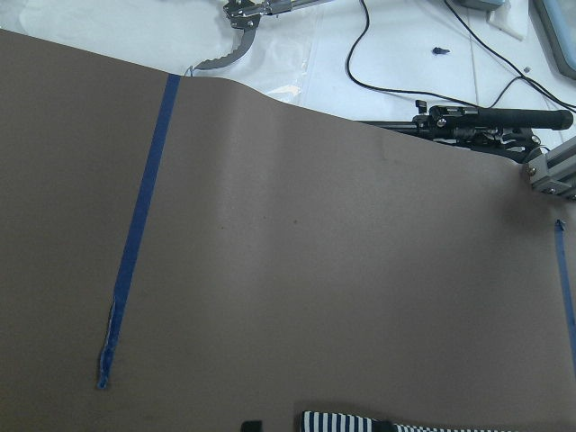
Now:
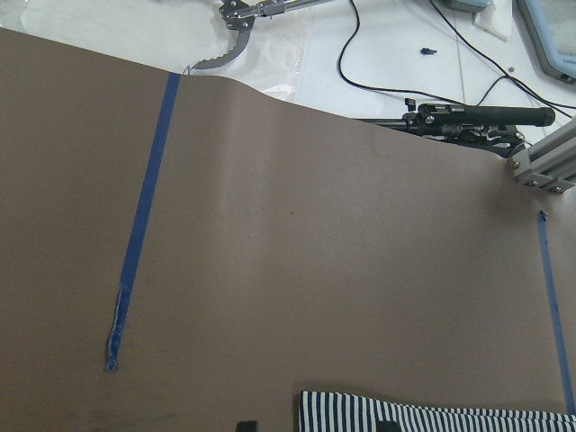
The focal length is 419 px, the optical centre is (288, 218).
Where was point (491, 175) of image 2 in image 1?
[506, 182]
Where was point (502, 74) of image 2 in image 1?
[517, 74]
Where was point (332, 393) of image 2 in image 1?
[335, 414]
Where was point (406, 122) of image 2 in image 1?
[416, 125]
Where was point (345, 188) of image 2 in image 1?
[351, 195]
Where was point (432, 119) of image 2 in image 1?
[444, 122]
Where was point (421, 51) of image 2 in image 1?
[433, 51]
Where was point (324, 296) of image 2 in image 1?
[328, 310]
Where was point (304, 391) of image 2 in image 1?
[306, 412]
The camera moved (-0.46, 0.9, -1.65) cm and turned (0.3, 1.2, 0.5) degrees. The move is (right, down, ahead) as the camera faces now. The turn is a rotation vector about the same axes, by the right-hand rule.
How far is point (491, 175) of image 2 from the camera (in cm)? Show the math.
Match in image 1: (506, 182)
Lens distortion: small
Corrected for the turn = (506, 182) rotated by (-0.3, -1.2, -0.5) degrees = (495, 183)
Disparity in y = 183 − 175 = 8 px, too small to triangulate
Estimated depth ≈ 45.3 cm
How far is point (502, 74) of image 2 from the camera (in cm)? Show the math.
Match in image 1: (517, 74)
Lens distortion: small
Corrected for the turn = (517, 74) rotated by (-0.3, -1.2, -0.5) degrees = (504, 76)
Disparity in x = 504 − 502 = 2 px, too small to triangulate
Estimated depth ≈ 69.4 cm
